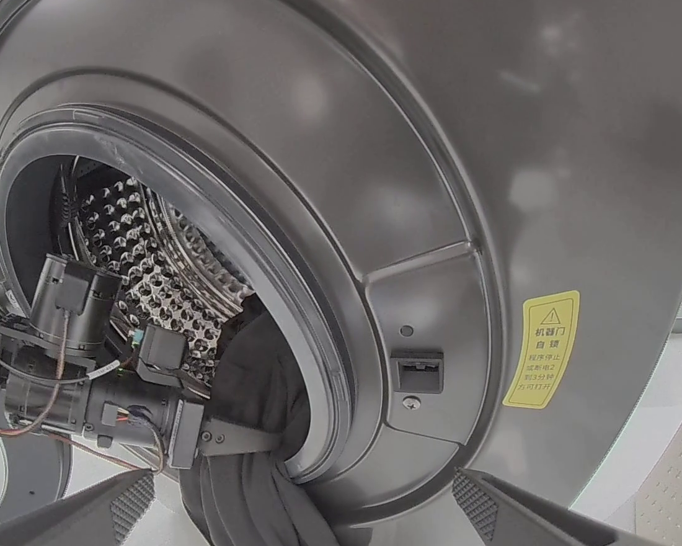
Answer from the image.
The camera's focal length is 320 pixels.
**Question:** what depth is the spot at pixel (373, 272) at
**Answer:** Relative to the camera, the spot at pixel (373, 272) sits at a depth of 4.7 in.

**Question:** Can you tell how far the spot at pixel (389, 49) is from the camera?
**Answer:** From where the picture was taken, the spot at pixel (389, 49) is about 3.1 in away.

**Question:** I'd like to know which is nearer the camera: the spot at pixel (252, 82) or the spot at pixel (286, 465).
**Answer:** Comparing how far the spot at pixel (252, 82) and the spot at pixel (286, 465) are from the camera, the nearer is the spot at pixel (252, 82).

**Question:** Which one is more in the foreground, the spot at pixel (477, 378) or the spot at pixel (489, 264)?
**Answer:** In this photo, of the spot at pixel (477, 378) and the spot at pixel (489, 264), the one closer to the camera is the spot at pixel (489, 264).

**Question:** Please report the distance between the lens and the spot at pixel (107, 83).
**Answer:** The photo places the spot at pixel (107, 83) at a depth of 4.1 in.

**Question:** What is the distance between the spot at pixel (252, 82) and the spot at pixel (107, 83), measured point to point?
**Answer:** The segment joining the spot at pixel (252, 82) and the spot at pixel (107, 83) has a length of 2.8 in.

